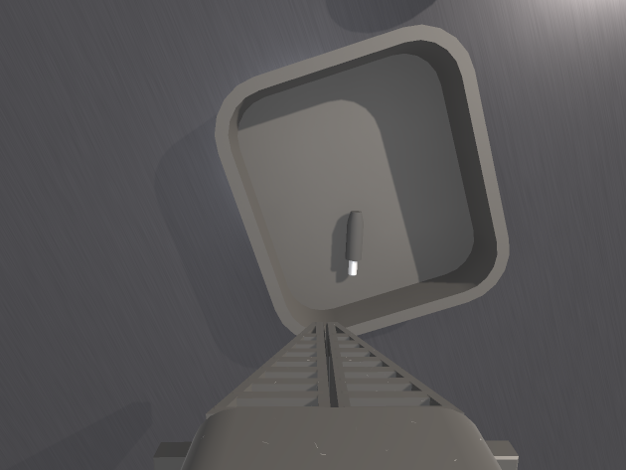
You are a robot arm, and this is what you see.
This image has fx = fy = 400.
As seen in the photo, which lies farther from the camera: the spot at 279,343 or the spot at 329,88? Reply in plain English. That's the spot at 279,343.
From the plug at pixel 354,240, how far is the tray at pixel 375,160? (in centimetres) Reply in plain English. That's roughly 5.2 cm.
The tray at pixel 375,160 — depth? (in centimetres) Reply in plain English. The tray at pixel 375,160 sits about 24.5 cm away.
